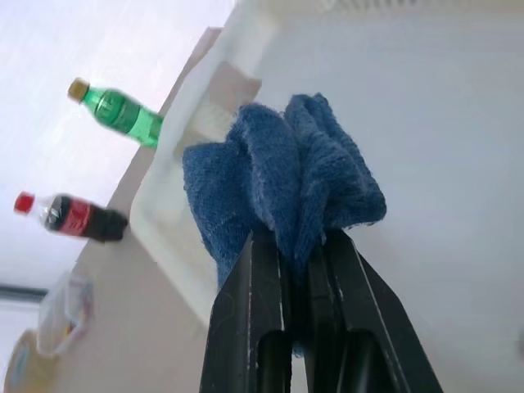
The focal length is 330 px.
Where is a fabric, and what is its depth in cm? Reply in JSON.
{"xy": [288, 173], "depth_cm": 8.2}
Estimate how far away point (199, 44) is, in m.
0.736
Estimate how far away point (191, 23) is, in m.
0.711
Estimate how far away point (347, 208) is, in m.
0.081
